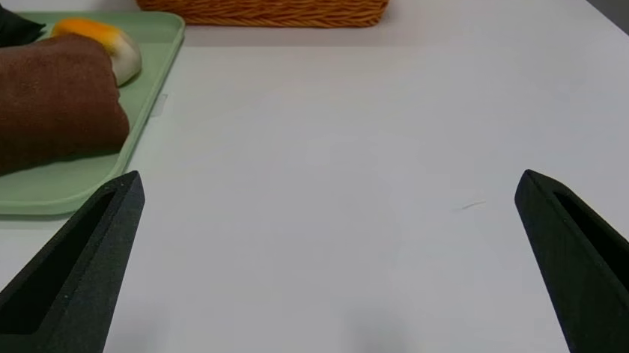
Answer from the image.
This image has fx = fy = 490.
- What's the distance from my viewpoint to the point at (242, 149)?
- 31.2cm
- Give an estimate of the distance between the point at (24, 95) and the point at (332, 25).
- 28.2cm
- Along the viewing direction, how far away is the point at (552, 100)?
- 37.0cm
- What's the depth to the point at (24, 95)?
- 26.6cm
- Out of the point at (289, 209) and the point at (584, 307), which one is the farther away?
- The point at (289, 209)
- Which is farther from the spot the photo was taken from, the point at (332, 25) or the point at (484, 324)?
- The point at (332, 25)
